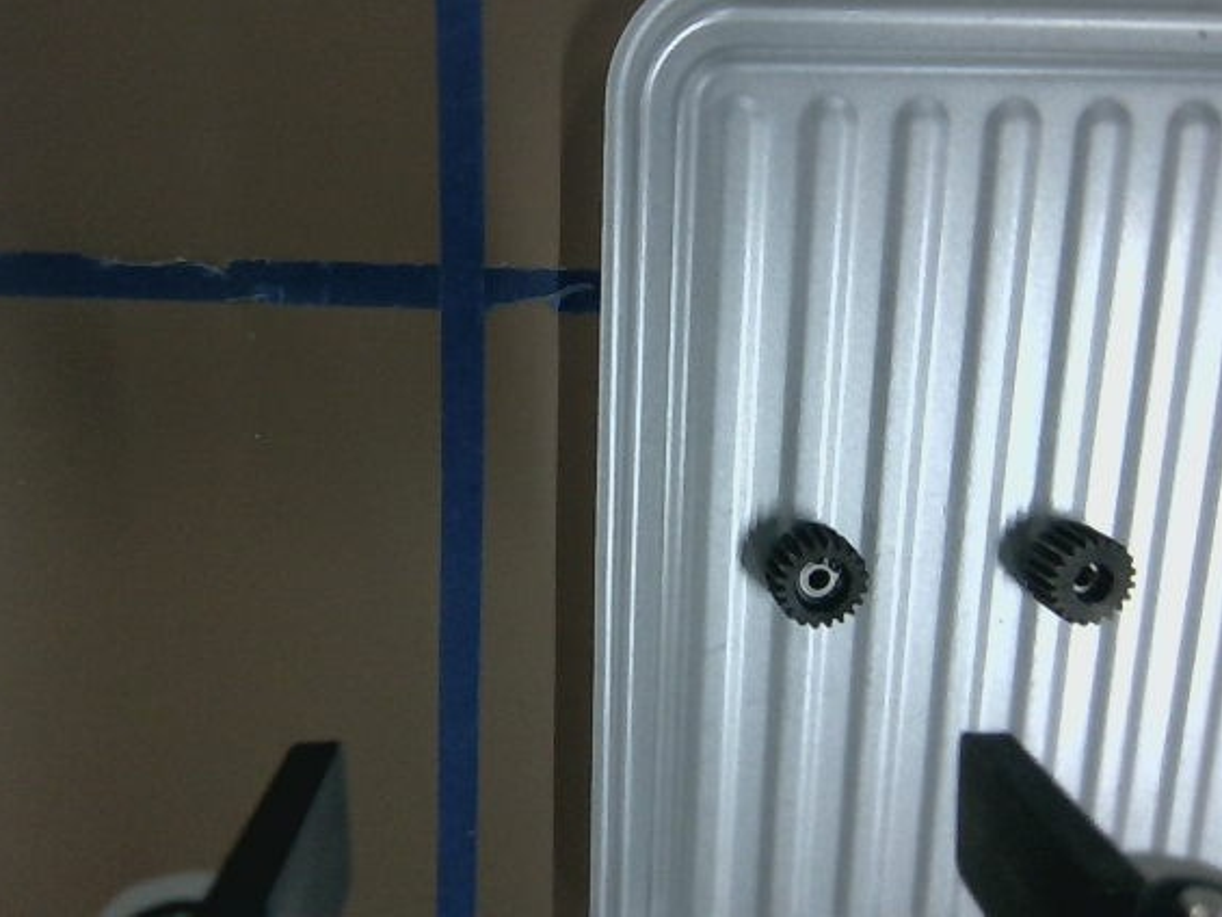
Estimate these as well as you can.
Input: Determine whether the small black toothed bearing gear located at column 818, row 580 is wider than 5.3 cm. Answer yes or no.
Output: No
Input: please estimate depth for the small black toothed bearing gear located at column 818, row 580
In cm, please.
Output: 23.3 cm
